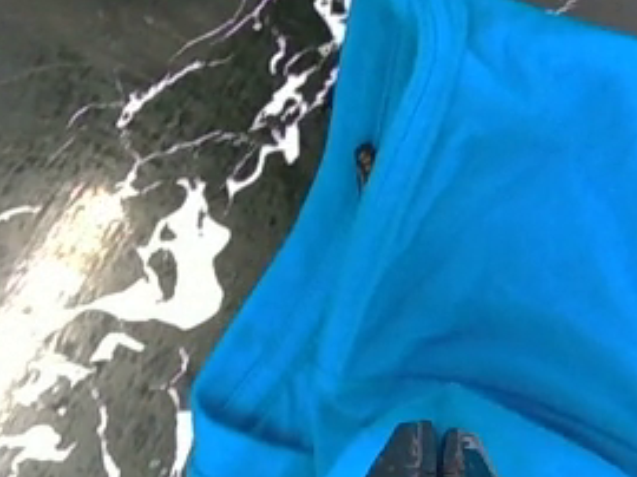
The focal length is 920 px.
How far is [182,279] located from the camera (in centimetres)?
26.1

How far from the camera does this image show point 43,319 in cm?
26.0

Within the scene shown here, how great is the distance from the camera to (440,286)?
0.253 m

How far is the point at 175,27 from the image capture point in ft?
0.851

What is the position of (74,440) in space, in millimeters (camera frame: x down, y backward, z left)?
(56, -261, 67)

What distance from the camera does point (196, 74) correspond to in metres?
0.260

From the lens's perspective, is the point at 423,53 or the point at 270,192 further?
the point at 270,192

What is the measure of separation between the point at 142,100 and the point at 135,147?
0.013 metres

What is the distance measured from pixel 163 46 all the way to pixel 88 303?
0.236ft

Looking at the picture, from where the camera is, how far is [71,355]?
26.0cm

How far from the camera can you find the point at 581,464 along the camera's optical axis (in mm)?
261

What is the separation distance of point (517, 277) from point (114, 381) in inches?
4.53

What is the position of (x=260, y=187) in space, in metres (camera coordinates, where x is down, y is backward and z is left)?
(-0.013, -0.261, 0.015)

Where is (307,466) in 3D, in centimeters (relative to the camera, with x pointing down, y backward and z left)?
(6.3, -25.4, 0.3)

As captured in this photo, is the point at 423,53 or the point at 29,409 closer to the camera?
the point at 423,53

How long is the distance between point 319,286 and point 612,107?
0.094 m

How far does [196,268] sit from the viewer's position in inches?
10.27

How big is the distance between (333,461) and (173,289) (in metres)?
0.065

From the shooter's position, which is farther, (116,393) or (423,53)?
(116,393)

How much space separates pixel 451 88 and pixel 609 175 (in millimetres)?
54

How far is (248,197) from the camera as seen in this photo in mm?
261
